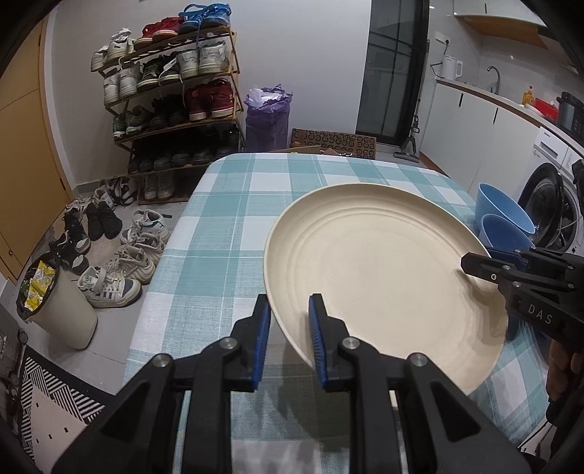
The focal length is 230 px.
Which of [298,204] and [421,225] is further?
[421,225]

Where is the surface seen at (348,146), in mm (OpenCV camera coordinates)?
(324, -536, 1142)

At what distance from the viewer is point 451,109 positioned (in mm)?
1242

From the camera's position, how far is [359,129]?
5.778ft

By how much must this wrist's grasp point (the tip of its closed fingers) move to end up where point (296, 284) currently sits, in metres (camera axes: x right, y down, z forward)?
(0.004, -0.007, 0.013)

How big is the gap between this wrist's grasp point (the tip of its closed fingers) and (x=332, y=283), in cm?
3.6

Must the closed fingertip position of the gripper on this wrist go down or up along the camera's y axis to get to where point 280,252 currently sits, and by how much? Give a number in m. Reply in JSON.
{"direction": "up", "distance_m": 0.028}

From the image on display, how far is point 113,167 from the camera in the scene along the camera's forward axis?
3.821ft

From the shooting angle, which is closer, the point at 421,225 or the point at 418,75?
the point at 421,225

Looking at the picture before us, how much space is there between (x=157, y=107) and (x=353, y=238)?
3.745 ft

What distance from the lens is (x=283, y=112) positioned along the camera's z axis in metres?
0.81

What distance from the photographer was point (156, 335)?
19.1cm

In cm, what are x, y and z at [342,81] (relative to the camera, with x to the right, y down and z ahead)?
(27.5, -84.9, 93.4)

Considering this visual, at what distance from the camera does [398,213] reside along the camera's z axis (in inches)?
7.92

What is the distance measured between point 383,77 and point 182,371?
6.966ft

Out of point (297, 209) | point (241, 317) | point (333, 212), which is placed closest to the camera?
point (297, 209)

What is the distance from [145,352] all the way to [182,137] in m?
1.15

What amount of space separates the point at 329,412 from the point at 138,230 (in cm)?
95.4

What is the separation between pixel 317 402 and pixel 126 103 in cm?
145.7

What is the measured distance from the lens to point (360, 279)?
155mm

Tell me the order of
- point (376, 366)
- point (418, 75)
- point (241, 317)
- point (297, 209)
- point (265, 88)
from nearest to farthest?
point (376, 366) < point (297, 209) < point (241, 317) < point (265, 88) < point (418, 75)

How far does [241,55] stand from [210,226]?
3.385 feet

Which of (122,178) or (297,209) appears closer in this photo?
(297,209)

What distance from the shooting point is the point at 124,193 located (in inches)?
41.16

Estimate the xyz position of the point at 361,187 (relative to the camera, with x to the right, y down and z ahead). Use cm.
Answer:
(6.8, -5.3, 20.3)

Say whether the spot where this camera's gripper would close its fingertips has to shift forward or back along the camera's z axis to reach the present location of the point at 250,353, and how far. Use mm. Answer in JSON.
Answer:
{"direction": "back", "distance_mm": 56}

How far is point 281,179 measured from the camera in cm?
43.3
